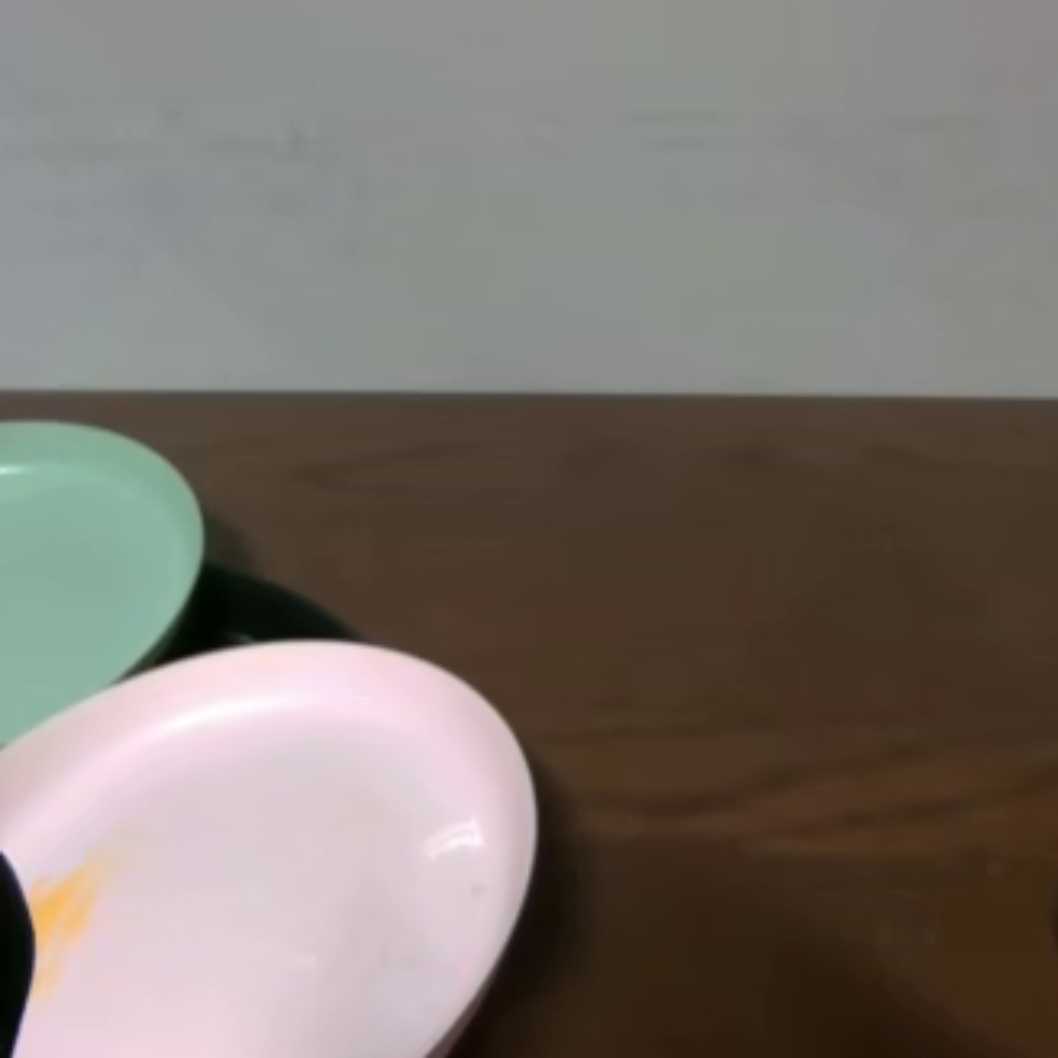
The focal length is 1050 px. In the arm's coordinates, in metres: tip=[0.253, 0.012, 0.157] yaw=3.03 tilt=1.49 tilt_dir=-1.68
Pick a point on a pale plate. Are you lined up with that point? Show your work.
Pale plate: at (259, 820)
Going straight down, the gripper lands: below the picture
Gap right in the picture ≈ -0.075 m
Gap up in the picture ≈ 0.159 m
Picture right, in the arm's axes = (cos(yaw), sin(yaw)) = (cos(3.03), sin(3.03)) = (-0.994, 0.111)
Picture up, in the arm's axes = (-sin(yaw), cos(yaw)) = (-0.111, -0.994)
Move = gap right * picture right + gap up * picture up = -0.075 * (-0.994, 0.111) + 0.159 * (-0.111, -0.994) = (0.057, -0.166) m
Goal = tip + move = (0.253, 0.012) + (0.057, -0.166) = (0.310, -0.154) m
Length of the move = sqrt(0.057^2 + (-0.166)^2) = 0.176 m
Lined up (within 0.02 m)? 0.176 >= 0.02, so no
